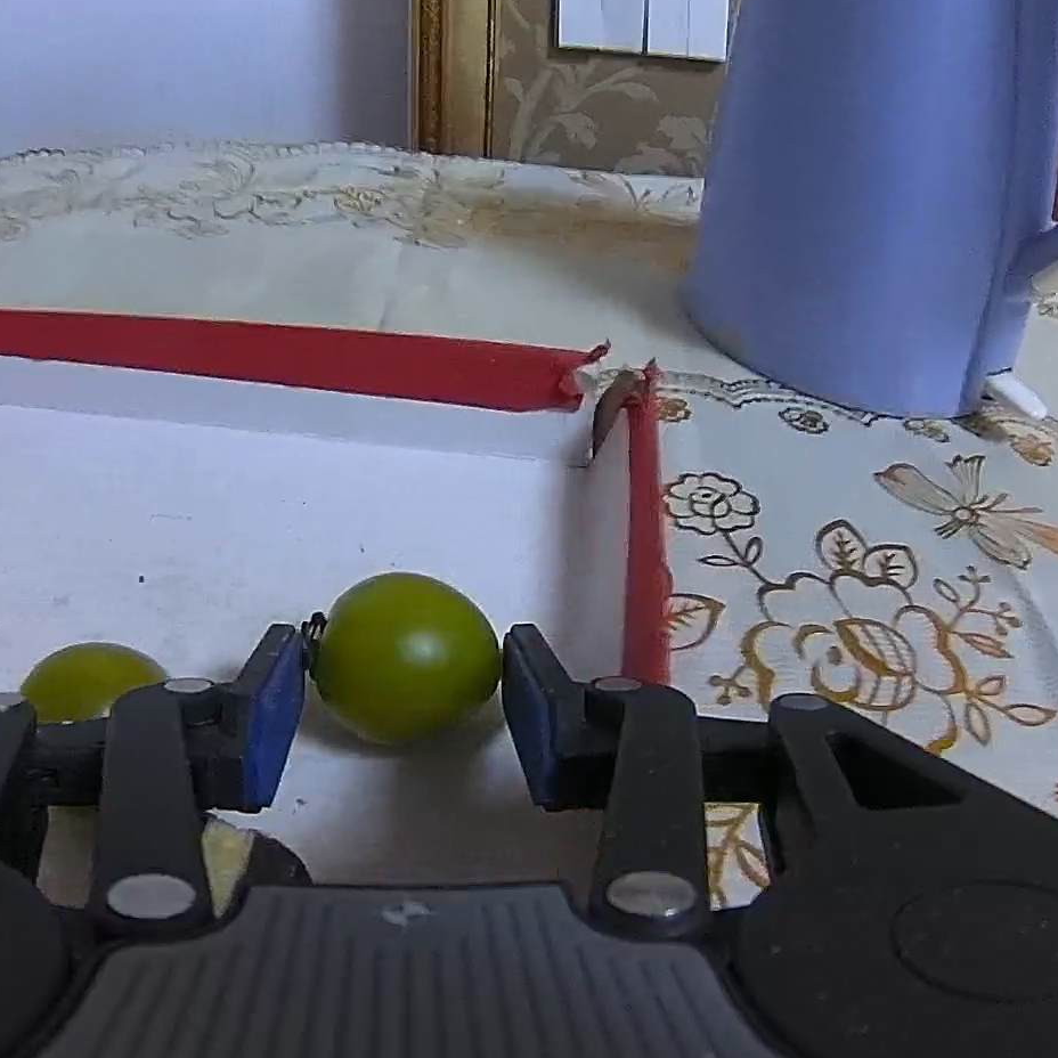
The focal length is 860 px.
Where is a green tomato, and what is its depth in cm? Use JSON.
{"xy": [409, 657], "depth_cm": 13.1}
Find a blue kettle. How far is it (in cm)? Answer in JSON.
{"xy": [878, 235], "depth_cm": 25.0}
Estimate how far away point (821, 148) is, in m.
0.253
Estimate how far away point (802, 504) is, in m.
0.233
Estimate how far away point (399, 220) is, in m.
0.431
